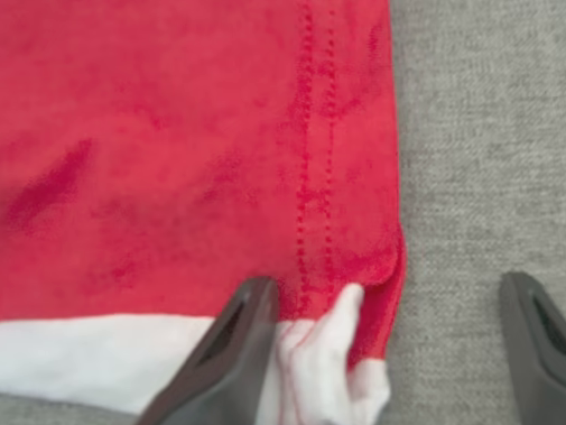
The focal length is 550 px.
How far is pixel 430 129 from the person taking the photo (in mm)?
114

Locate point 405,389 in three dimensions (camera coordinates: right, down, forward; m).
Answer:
(0.021, 0.031, 0.092)

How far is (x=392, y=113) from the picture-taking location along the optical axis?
112 mm

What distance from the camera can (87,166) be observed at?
0.119 m

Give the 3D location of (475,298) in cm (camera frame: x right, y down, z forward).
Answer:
(3.4, 1.6, 9.5)

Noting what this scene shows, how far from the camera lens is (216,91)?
121 millimetres

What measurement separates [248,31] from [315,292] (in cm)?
6.0

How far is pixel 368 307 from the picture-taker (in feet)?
0.320

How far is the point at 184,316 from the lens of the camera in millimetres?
108

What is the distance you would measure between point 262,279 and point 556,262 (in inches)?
2.11

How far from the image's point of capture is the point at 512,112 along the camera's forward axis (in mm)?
111

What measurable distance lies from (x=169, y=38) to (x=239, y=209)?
0.045m

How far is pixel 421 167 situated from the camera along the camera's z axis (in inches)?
4.34

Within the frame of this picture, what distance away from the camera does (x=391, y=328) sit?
97 mm

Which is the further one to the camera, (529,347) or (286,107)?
(286,107)

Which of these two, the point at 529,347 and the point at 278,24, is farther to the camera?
the point at 278,24

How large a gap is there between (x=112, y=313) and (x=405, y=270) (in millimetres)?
57

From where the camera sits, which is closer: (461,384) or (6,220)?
(461,384)

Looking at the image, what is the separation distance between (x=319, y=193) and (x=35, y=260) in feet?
0.194

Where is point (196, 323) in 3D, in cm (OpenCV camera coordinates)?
(-1.6, 2.1, 10.7)

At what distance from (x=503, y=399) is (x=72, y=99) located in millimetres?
107
